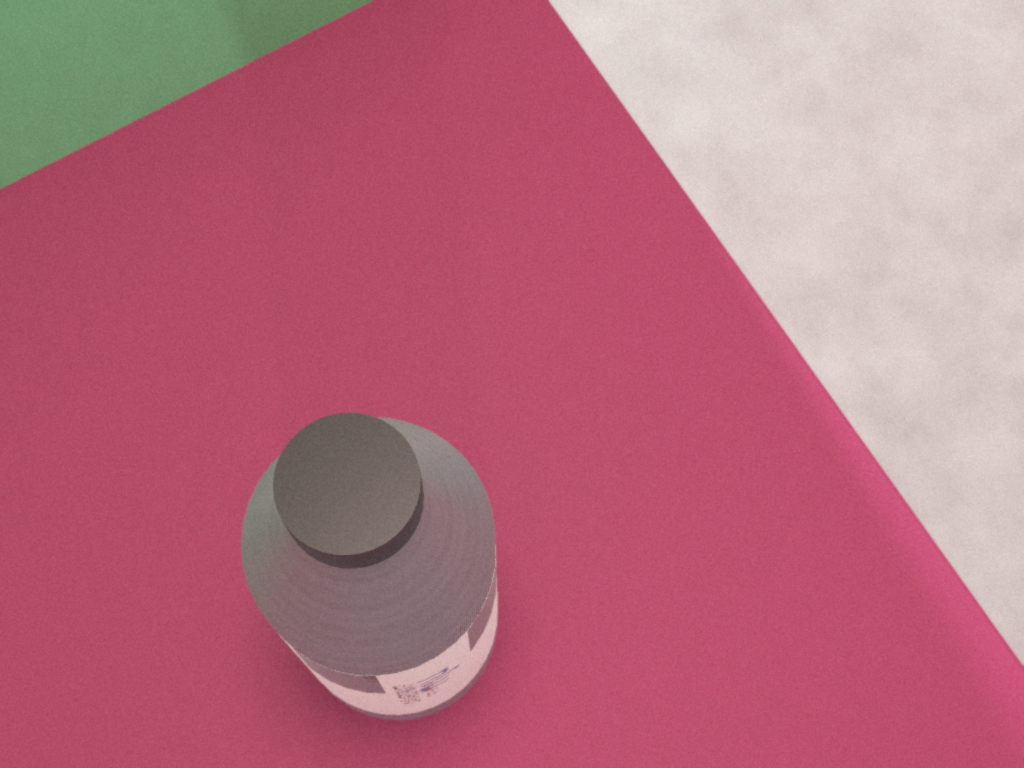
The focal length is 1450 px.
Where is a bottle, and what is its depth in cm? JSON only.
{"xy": [376, 563], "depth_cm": 30.2}
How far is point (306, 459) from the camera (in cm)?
29.6
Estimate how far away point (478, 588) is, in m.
0.34
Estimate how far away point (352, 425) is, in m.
0.30
